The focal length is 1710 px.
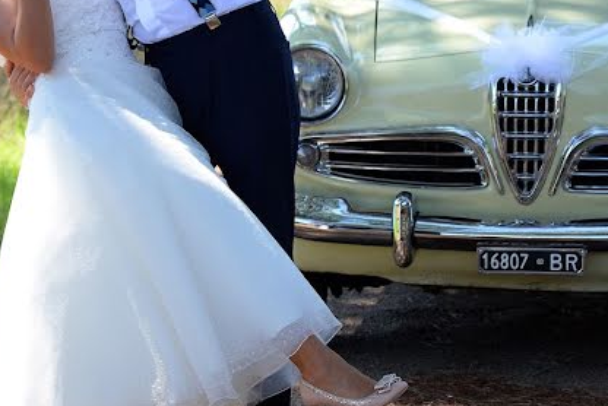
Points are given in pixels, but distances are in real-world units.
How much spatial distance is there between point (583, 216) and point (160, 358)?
76.4 inches

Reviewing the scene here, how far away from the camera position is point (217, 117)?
4427mm

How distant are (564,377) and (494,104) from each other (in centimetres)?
97

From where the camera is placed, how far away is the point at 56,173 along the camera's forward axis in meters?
4.26

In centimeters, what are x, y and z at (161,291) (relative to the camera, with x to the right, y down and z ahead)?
(-35, 21, 418)

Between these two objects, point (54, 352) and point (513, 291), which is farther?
point (513, 291)

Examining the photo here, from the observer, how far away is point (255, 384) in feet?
14.4

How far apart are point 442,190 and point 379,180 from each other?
23 centimetres

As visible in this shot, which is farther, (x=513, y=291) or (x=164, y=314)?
(x=513, y=291)

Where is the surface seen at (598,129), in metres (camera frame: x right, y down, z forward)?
(0.96, -0.24, 5.57)

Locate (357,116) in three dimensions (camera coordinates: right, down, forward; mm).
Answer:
(180, -294, 5787)

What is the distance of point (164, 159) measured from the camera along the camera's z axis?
4241 millimetres

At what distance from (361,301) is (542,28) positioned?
1681 mm

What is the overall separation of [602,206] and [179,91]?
5.81 ft

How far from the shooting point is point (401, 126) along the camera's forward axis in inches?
224

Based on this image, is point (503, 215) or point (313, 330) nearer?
point (313, 330)

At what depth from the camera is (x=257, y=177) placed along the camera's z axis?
14.6 ft

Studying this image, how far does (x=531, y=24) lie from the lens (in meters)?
5.90

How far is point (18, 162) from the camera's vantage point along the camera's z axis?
955cm

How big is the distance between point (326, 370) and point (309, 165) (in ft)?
4.71

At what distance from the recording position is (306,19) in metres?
6.23
